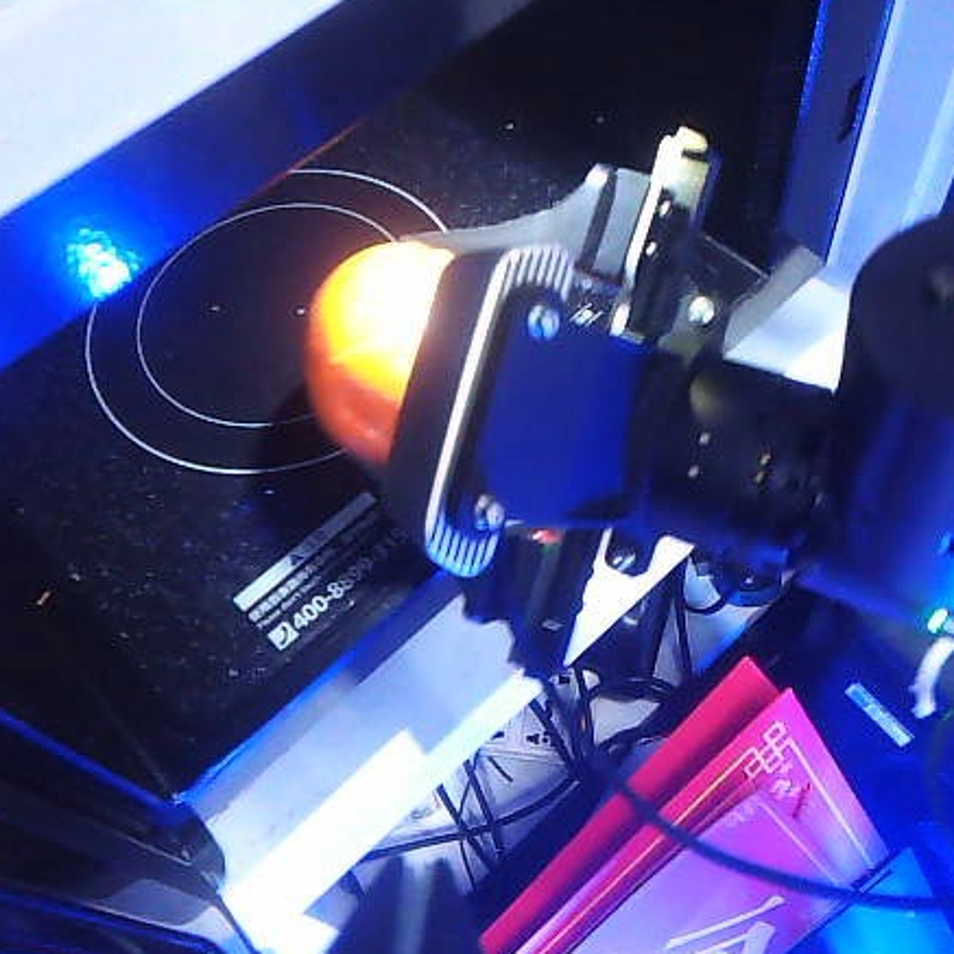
Operator question: is the small shiny orange located at (x=372, y=306) to the gripper's left in this view? Reply YES or NO.
=> YES
In the direction the gripper is pointing, how far off is the small shiny orange located at (x=372, y=306)? Use centimeters.
=> About 23.6 centimetres
